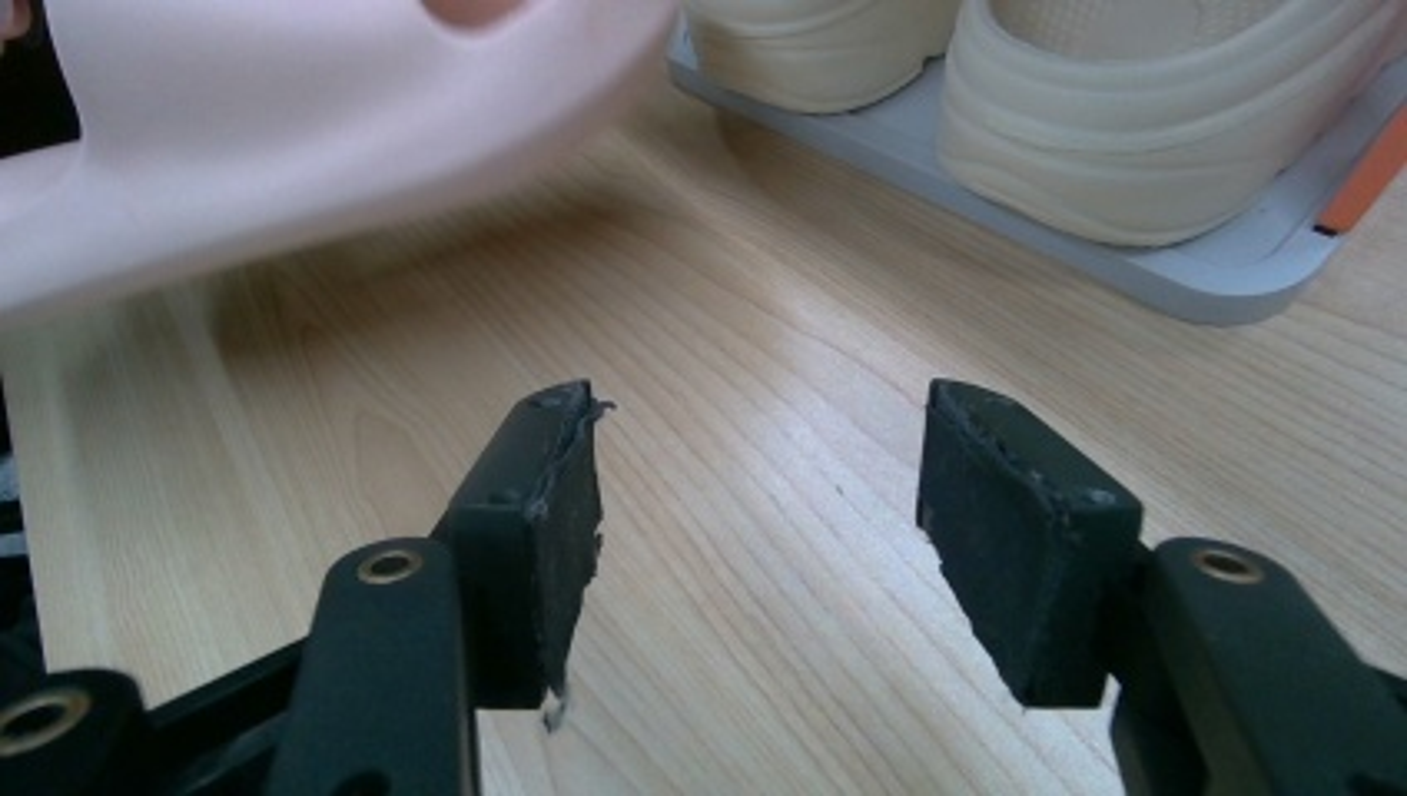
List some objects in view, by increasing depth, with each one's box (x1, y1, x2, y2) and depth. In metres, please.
beige shoe: [939, 0, 1407, 245], 0.160 m
gray tray: [670, 27, 1407, 325], 0.178 m

